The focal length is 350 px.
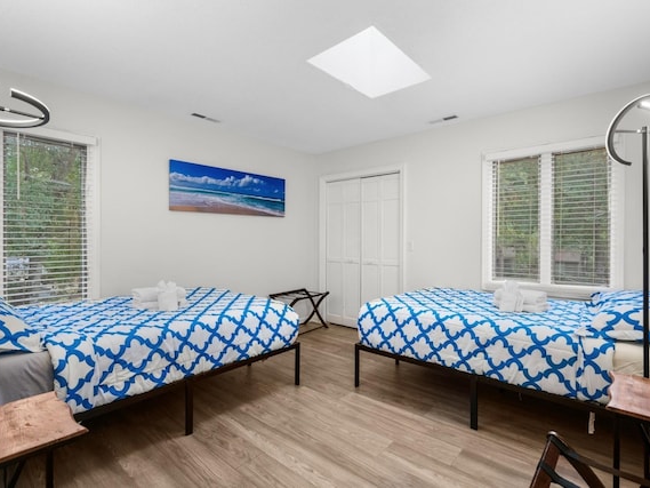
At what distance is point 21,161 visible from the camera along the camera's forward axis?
2857 millimetres

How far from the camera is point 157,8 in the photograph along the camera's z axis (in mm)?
2017

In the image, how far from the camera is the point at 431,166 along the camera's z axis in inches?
164

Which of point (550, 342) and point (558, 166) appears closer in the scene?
point (550, 342)

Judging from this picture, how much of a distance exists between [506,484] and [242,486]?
1358 mm

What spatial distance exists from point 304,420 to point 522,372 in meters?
1.48

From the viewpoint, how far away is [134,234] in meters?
3.48

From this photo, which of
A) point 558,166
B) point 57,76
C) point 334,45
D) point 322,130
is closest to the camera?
point 334,45

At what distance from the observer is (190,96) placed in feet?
10.6

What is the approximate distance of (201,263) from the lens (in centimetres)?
405

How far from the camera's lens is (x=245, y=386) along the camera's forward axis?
3013mm

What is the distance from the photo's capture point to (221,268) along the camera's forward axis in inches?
167

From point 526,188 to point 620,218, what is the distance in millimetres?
839

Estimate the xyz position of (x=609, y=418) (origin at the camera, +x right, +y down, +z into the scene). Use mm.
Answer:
(1878, 1153, 2280)

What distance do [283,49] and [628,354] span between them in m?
2.82

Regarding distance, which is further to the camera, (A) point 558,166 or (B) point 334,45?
(A) point 558,166

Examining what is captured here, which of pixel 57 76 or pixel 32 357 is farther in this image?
pixel 57 76

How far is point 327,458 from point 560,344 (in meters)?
1.55

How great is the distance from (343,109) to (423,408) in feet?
9.22

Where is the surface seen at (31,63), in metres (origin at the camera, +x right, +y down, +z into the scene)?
(-2.17, -1.34, 2.64)

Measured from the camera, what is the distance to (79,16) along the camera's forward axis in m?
2.09

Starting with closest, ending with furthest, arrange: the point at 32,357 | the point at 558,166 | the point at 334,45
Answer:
1. the point at 32,357
2. the point at 334,45
3. the point at 558,166

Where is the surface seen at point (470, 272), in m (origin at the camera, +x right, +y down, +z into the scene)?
(1.62, 0.32, 3.87)
